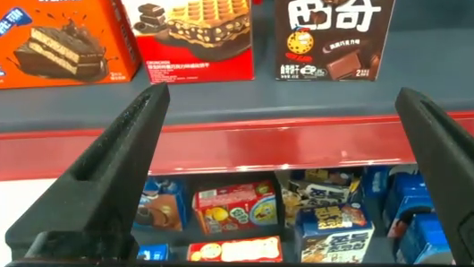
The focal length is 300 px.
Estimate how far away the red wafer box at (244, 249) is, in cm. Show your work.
True span: about 14.5 cm
Opposite edges: (189, 249), (281, 249)
Span in the image = 281 - 189 = 92 px
Distance from the camera = focal length * true span / span in the image = 300 * 14.5 / 92 = 47.3 cm
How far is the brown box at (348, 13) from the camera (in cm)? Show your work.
True span: about 8.8 cm
Opposite edges: (275, 13), (391, 13)
Span in the image = 391 - 275 = 116 px
Distance from the camera = focal length * true span / span in the image = 300 * 8.8 / 116 = 22.8 cm
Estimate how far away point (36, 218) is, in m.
0.068
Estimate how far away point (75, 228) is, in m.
0.066
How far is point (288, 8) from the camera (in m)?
0.225
